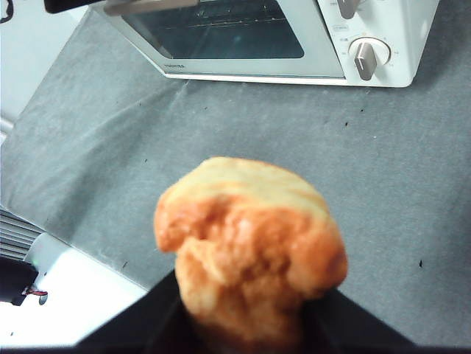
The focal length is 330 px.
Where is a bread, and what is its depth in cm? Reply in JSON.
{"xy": [246, 239], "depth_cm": 7.3}
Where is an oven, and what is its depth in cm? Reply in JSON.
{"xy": [294, 37], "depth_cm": 33.6}
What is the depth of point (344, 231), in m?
0.325
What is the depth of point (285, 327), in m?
0.077
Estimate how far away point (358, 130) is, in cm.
36.2
